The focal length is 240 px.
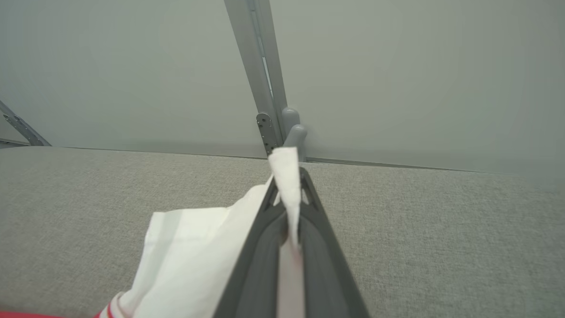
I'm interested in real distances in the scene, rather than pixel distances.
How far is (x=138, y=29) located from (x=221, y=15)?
0.168m

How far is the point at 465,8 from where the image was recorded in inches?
11.15

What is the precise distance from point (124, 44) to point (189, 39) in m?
0.143

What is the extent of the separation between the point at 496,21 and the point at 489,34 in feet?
0.051

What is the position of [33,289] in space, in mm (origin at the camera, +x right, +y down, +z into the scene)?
(-234, 122, 204)

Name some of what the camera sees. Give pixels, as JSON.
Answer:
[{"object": "white sleeve", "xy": [187, 252]}]

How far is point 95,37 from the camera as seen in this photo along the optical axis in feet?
1.438

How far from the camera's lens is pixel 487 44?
30.5cm

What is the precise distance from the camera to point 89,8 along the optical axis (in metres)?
0.396

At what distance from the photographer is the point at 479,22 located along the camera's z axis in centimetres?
28.9

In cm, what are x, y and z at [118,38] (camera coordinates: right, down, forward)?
(-31.2, -22.9, 42.9)

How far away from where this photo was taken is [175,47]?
0.419 metres

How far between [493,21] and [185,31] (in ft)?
1.488

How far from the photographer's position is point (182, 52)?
0.424 metres

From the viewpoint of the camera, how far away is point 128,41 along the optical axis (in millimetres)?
429
